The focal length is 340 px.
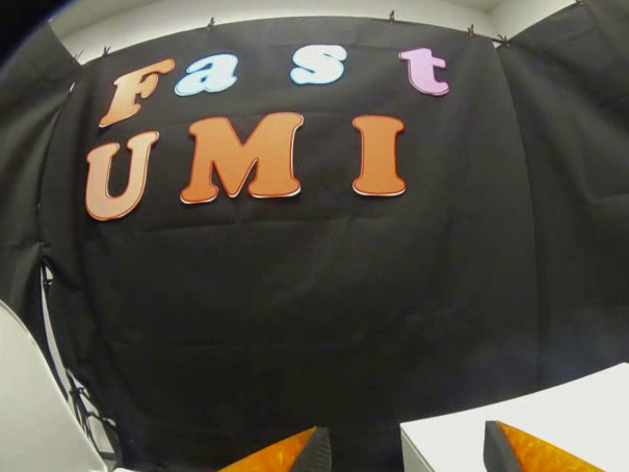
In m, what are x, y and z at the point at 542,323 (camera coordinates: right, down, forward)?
(0.925, 0.393, 1.125)

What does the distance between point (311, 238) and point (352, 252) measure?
146 millimetres

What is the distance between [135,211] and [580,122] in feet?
5.696

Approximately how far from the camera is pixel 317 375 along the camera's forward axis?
3.544 ft

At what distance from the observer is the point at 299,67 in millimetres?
1197

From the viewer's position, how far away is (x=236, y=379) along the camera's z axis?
1.099 m

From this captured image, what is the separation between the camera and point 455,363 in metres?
1.071

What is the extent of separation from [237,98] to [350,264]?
0.835 metres

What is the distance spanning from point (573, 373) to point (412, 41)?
178.2 centimetres

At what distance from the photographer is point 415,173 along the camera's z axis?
113.8 cm

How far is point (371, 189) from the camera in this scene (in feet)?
3.695

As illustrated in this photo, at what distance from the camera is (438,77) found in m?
1.204

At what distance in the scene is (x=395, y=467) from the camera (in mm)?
1036

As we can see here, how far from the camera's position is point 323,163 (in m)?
1.140

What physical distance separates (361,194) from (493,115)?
2.286 ft

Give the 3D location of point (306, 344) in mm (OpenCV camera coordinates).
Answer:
(-39, 410, 1090)

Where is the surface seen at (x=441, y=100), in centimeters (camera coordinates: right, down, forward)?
(44.6, -63.5, 118.5)

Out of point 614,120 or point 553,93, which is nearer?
point 614,120

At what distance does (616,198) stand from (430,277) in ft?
2.558
